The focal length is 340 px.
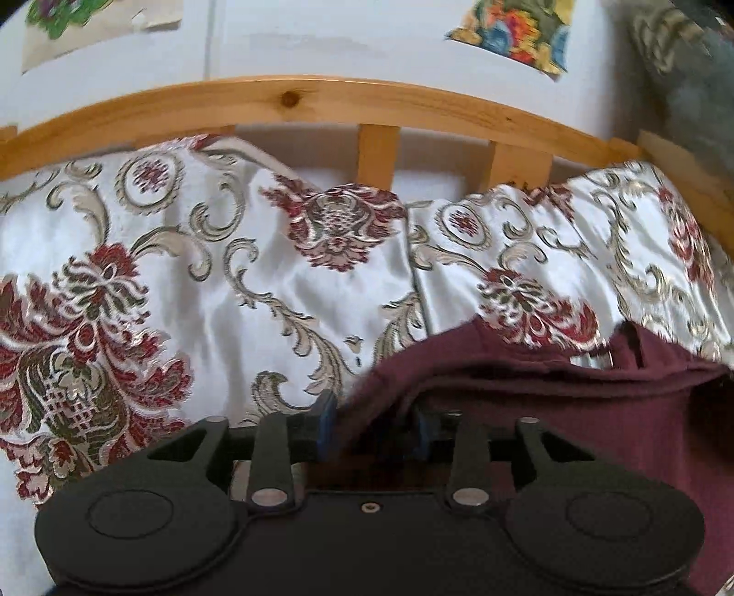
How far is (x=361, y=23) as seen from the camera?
0.31 metres

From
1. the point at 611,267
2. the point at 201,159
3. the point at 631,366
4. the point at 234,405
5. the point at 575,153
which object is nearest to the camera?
the point at 234,405

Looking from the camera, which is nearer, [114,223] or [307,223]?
[114,223]

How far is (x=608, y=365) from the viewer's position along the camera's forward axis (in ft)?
0.78

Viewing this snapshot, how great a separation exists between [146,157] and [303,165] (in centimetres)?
19.0

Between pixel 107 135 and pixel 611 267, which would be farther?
pixel 611 267

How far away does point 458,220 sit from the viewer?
361 mm

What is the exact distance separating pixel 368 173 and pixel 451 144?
0.13 meters

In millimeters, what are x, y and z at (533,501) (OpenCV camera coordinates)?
(29, 34, 50)

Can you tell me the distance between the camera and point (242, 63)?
306 millimetres

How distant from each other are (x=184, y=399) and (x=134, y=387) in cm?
3.3

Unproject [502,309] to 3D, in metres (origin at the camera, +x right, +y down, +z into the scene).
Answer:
(0.107, -0.005, 0.266)

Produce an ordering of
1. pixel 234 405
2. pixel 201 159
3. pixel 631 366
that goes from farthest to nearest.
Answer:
pixel 201 159, pixel 631 366, pixel 234 405

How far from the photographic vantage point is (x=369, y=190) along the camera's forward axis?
0.36 m

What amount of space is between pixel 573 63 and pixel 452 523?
673 millimetres

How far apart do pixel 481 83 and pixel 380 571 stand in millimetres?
542

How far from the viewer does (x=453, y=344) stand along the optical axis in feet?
0.74

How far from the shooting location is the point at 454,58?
1.202 feet

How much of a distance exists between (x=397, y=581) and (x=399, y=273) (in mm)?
274

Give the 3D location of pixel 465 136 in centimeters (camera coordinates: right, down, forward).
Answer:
(12.6, -23.8, 40.1)

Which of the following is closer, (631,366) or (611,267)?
(631,366)

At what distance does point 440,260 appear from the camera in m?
0.31

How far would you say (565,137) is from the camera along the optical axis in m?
0.41
